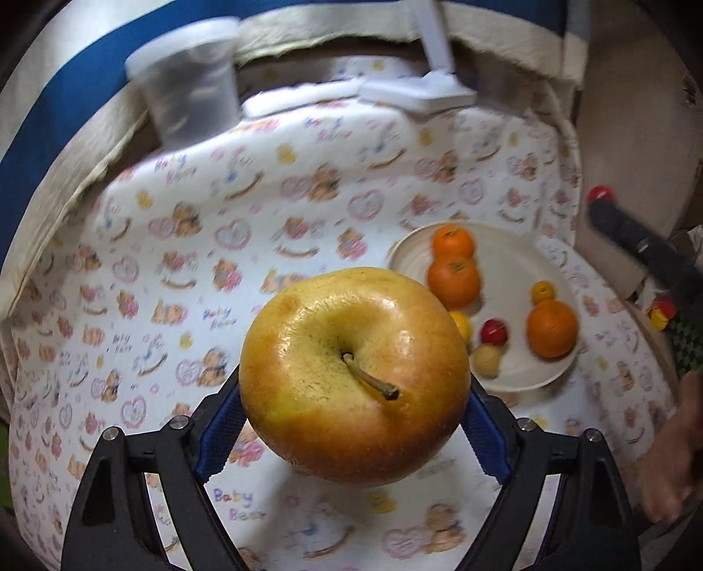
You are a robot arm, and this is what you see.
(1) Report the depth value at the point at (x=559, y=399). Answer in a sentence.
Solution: Relative to the camera, the point at (x=559, y=399) sits at a depth of 163 mm.
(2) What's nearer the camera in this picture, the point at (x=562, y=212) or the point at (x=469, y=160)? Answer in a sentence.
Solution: Of the two, the point at (x=562, y=212) and the point at (x=469, y=160), the one nearest the camera is the point at (x=469, y=160).
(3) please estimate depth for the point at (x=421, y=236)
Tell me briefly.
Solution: The depth of the point at (x=421, y=236) is 269 mm.
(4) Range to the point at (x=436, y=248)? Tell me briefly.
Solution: The depth at the point at (x=436, y=248) is 250 mm.
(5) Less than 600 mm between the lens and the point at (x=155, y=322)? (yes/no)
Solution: yes
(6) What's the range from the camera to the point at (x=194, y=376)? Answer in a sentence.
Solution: The distance between the lens and the point at (x=194, y=376) is 196 mm.
